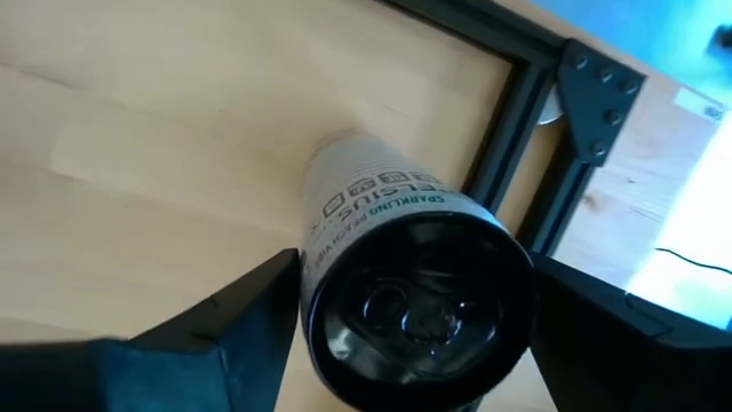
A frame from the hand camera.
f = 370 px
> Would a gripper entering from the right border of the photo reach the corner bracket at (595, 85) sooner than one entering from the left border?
Yes
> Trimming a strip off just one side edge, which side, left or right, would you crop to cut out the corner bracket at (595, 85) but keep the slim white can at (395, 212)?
Right
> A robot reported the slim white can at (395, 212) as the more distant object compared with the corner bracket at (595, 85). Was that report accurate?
No
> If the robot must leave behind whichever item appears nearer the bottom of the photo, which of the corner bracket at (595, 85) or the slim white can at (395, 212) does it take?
The corner bracket
